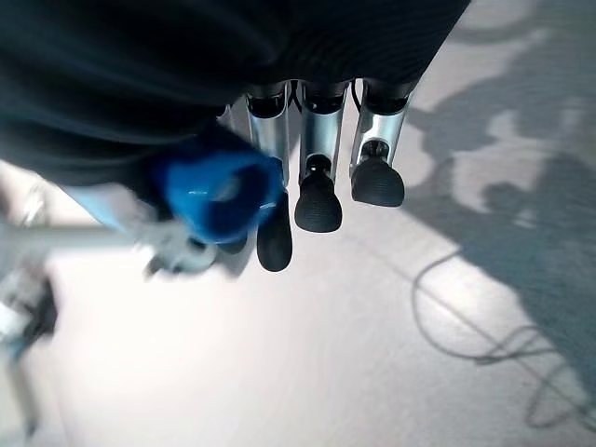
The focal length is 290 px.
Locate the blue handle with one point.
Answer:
[219, 196]

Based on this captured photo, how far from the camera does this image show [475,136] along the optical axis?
0.361 meters

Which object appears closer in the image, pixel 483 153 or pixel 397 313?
pixel 483 153

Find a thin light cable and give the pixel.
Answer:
(484, 358)

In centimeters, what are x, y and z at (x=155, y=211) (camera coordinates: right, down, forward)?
(-5.3, -1.1, 12.3)

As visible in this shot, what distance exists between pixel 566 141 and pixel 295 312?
427 millimetres

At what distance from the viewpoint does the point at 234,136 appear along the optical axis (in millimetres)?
77

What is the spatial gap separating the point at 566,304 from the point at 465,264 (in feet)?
0.366

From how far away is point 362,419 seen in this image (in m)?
0.484

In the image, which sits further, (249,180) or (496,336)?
(496,336)

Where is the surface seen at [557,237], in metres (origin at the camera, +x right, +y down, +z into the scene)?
(0.316, -0.001, 0.341)

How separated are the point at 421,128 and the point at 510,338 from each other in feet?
0.957

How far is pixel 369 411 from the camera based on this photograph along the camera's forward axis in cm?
47.7

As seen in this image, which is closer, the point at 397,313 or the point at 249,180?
the point at 249,180

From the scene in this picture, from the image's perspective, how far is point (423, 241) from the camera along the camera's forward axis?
16.15 inches

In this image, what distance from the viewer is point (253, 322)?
0.573m

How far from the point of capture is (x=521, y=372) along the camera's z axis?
0.372 meters

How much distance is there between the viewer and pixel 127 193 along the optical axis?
0.305 ft

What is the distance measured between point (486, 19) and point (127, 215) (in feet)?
1.442
